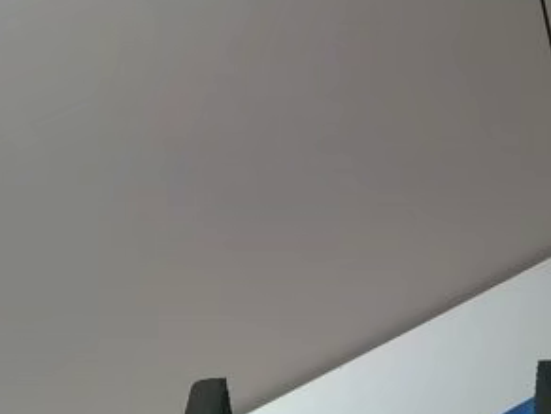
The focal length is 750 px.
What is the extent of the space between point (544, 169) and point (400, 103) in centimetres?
15.7

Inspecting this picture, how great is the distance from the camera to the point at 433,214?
2.016 ft

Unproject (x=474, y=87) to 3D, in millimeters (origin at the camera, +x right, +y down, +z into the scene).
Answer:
(164, -98, 596)

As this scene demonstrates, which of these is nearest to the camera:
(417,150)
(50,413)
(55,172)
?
(55,172)

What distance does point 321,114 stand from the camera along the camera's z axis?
563mm

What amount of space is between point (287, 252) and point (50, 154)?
18.9cm

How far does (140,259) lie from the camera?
0.549 m

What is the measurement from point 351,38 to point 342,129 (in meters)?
0.070

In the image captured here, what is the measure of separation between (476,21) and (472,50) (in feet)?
0.075

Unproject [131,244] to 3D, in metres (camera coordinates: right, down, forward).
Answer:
(-0.101, 0.026, 0.544)

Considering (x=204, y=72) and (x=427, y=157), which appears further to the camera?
(x=427, y=157)

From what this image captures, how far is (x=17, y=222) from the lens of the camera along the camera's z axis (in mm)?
516

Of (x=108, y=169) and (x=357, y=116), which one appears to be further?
(x=357, y=116)

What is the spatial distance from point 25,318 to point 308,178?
22.2 centimetres

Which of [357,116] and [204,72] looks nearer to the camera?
[204,72]

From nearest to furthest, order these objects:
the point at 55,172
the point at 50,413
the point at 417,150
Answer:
the point at 55,172 → the point at 50,413 → the point at 417,150

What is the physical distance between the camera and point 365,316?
2.030ft

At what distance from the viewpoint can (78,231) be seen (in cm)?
53.0

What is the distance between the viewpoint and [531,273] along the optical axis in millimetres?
639

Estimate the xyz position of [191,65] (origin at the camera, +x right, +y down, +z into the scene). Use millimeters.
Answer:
(-58, -100, 525)

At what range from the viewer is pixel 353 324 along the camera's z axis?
617 millimetres

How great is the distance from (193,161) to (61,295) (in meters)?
0.129

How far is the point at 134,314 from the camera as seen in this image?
0.557 metres
